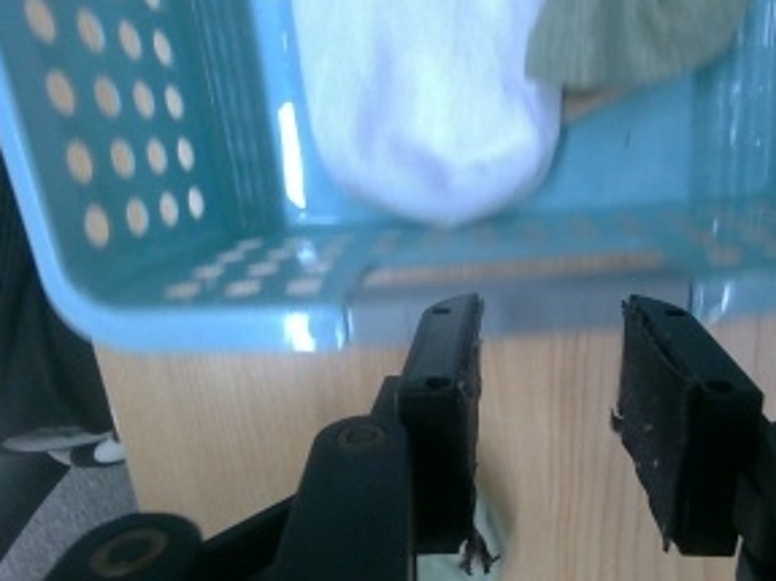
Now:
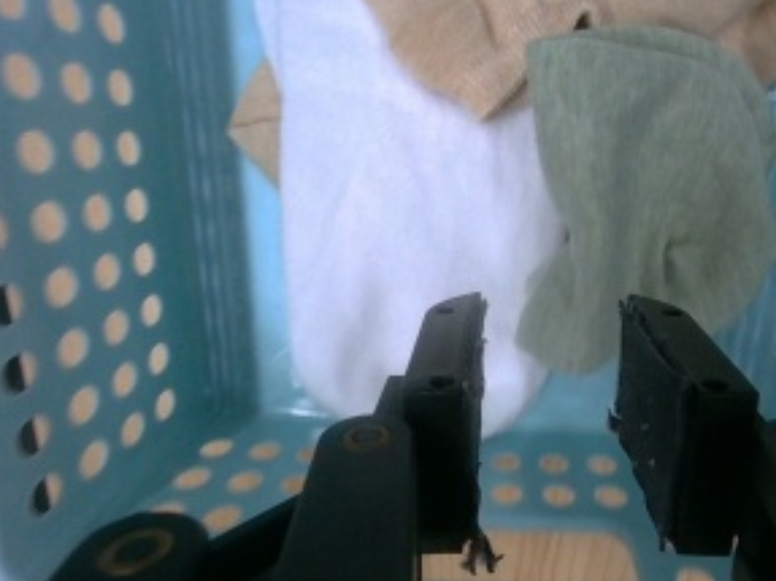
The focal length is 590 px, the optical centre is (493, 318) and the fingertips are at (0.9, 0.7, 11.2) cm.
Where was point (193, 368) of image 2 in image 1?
[218, 175]
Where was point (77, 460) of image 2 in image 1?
[122, 209]
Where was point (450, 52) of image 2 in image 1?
out of view
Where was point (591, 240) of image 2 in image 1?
out of view
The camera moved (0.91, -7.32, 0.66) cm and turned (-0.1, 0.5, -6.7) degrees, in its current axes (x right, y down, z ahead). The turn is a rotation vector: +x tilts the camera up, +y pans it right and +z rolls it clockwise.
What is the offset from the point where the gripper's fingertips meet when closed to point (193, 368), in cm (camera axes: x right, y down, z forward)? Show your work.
Same point in image 1: (218, 175)
Lens distortion: small
With the camera's turn undone = (218, 175) rotated by (0.1, -0.5, 6.7) degrees = (230, 142)
Disparity in y = 142 − 368 = -226 px
Pixels from centre = 142 − 318 = -176 px
Depth = (focal length × move down − pixels from centre × move ahead) / disparity = (590 × (-7.32) − (-176) × 0.66) / (-226) = (-4318.8 − (-116.16)) / (-226) = -4202.64 / (-226) = 18.6 cm
Right of the camera = (x − centre x) × depth / focal length = (193 − 493) × 18.6 / 590 = -9.5 cm
Down from the camera = (y − centre y) × depth / focal length = (368 − 318) × 18.6 / 590 = 1.6 cm
From the fingertips = (right, down, depth) − fingertips = (-9.5, 1.6, 18.6) − (0.9, 0.7, 11.2) = (-10.4, 0.9, 7.4) cm
Between the fingers? no
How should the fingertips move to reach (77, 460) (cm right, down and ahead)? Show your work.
Same point in image 1: (122, 209)
Lens distortion: small
With the camera's turn undone = (122, 209) rotated by (0.1, -0.5, 6.7) degrees = (130, 164)
Disparity in y = 164 − 460 = -296 px
Pixels from centre = 164 − 318 = -154 px
Depth = (focal length × move down − pixels from centre × move ahead) / disparity = (590 × (-7.32) − (-154) × 0.66) / (-296) = (-4318.8 − (-101.64)) / (-296) = -4217.16 / (-296) = 14.2 cm
Right of the camera = (x − centre x) × depth / focal length = (77 − 493) × 14.2 / 590 = -10.0 cm
Down from the camera = (y − centre y) × depth / focal length = (460 − 318) × 14.2 / 590 = 3.4 cm
From the fingertips = (right, down, depth) − fingertips = (-10.0, 3.4, 14.2) − (0.9, 0.7, 11.2) = (-10.9, 2.7, 3.0) cm
Between the fingers? no
